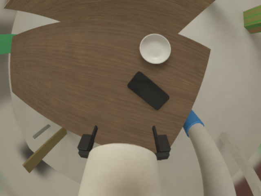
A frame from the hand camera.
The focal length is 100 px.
Question: Now find how far the phone at (x=148, y=90) is from the bowl at (x=155, y=48).
Answer: 0.148 metres

Question: Of pixel (x=48, y=78) and the bowl at (x=155, y=48), which sits deeper in the scene?
Answer: pixel (x=48, y=78)

Question: How far away does the phone at (x=148, y=90) sit from the point where this was shot?
Answer: 0.356 metres

Question: How far do you reckon pixel (x=204, y=170) is from pixel (x=74, y=131)?
Answer: 0.604 metres

Question: Is pixel (x=218, y=136) in excess of 0.72 metres from the lens? (Y/N)
Answer: Y

Question: distance pixel (x=92, y=91) and pixel (x=186, y=18)
Answer: 0.758 metres

Question: If you measured straight from pixel (x=48, y=78) to pixel (x=218, y=136) with a ruler, what would you get?
Answer: 2.278 metres

Question: I need to know which is nearer the camera, pixel (x=183, y=104) or pixel (x=74, y=131).
Answer: pixel (x=183, y=104)

